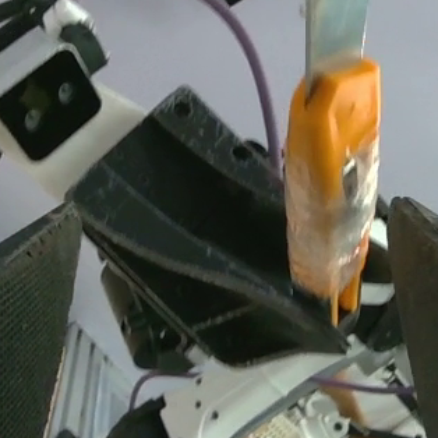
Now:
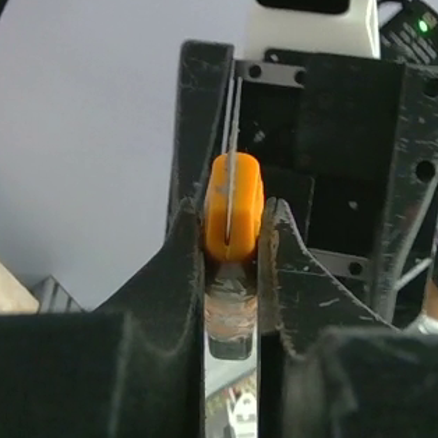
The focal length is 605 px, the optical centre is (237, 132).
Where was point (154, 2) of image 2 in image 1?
[176, 56]
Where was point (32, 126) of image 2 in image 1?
hidden
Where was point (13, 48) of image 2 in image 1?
hidden
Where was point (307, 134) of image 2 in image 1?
moved
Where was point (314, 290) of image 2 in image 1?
on the gripper
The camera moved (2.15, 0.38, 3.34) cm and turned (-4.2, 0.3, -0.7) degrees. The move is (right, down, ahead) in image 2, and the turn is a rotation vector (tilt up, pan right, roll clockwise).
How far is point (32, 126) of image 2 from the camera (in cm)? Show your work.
Match in image 1: hidden, so can't triangulate
Depth by eye ≈ 79.5 cm
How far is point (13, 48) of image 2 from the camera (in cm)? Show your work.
Match in image 1: hidden, so can't triangulate
Depth by eye ≈ 76.0 cm
